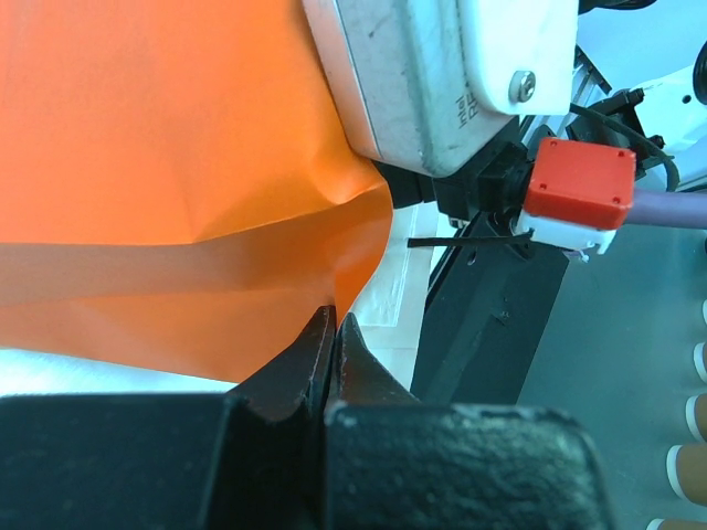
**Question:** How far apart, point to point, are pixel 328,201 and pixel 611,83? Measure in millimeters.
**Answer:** 770 mm

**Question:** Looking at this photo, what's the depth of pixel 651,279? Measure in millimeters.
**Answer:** 613 mm

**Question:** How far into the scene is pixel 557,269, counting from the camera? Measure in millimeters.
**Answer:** 517 mm

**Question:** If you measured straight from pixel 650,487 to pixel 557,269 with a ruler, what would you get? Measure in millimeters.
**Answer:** 269 mm

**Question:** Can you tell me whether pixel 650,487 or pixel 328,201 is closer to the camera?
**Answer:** pixel 328,201

